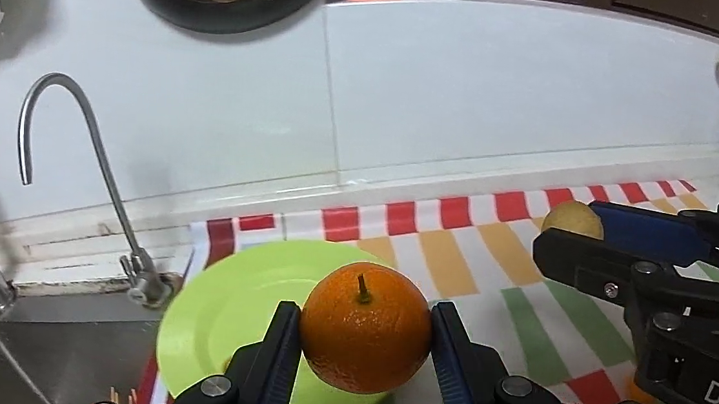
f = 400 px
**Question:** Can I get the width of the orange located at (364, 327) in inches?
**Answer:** The physical width of the orange located at (364, 327) comes out to 1.4 inches.

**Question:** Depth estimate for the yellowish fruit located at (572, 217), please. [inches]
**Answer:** In camera coordinates, the yellowish fruit located at (572, 217) has a depth of 5.4 inches.

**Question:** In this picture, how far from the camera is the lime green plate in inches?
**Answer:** The estimated depth of the lime green plate from the camera is 13.3 inches.

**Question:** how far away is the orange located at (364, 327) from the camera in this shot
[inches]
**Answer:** The orange located at (364, 327) appears at a camera distance of 3.7 inches.

